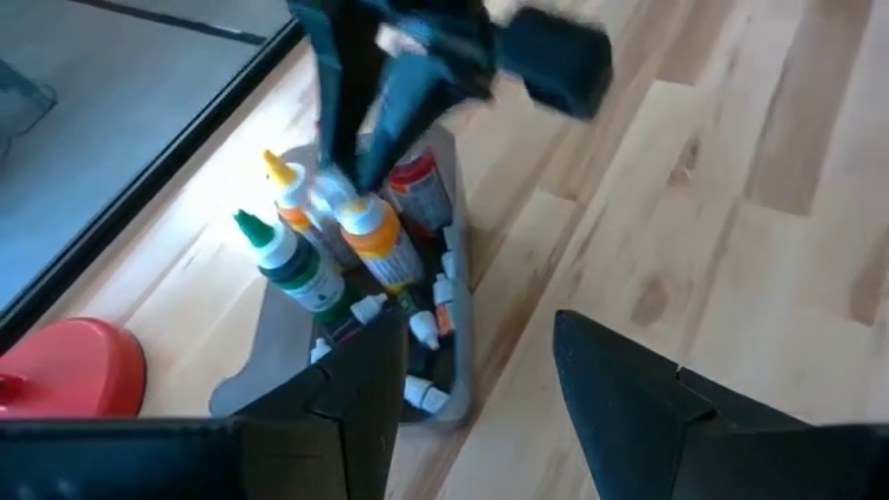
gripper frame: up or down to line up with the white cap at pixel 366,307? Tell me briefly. Go down.
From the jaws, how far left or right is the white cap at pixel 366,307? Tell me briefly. From here, 6.9 centimeters to the left.
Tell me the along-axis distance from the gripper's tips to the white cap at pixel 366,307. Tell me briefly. Still 19.1 centimeters.
